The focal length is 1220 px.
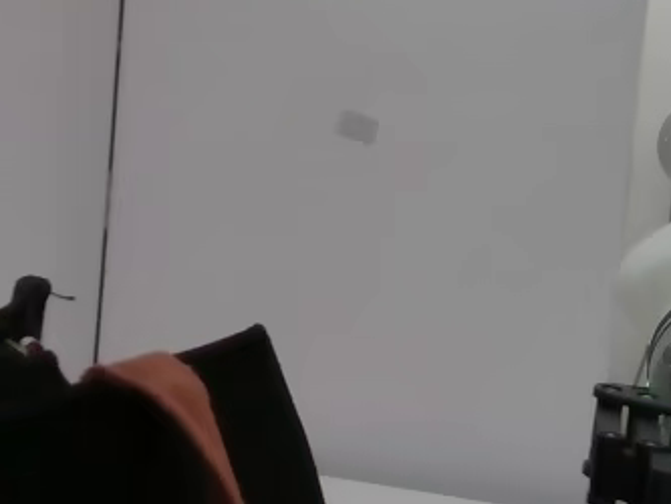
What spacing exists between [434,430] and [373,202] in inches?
6.71

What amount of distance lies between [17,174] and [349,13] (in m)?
0.256

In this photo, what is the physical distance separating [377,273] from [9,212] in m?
0.256

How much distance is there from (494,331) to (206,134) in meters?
0.260

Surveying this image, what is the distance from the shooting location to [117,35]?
3.080 ft

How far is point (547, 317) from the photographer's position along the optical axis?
854mm

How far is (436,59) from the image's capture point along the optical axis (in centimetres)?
86.6

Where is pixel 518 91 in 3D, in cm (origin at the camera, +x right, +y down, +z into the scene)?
(12.8, -11.2, 84.9)

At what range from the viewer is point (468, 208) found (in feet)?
2.843

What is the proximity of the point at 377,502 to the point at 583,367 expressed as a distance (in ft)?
0.558

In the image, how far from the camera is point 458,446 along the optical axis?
87.8 cm

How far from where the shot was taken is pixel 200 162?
36.46 inches

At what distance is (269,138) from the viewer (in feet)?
2.981

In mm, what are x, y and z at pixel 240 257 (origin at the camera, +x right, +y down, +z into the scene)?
(-71, 4, 922)

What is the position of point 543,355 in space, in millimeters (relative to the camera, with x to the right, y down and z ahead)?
(146, 73, 856)

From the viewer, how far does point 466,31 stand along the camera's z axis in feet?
2.814

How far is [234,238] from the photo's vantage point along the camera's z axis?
36.31 inches

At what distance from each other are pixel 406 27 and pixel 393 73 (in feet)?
0.111
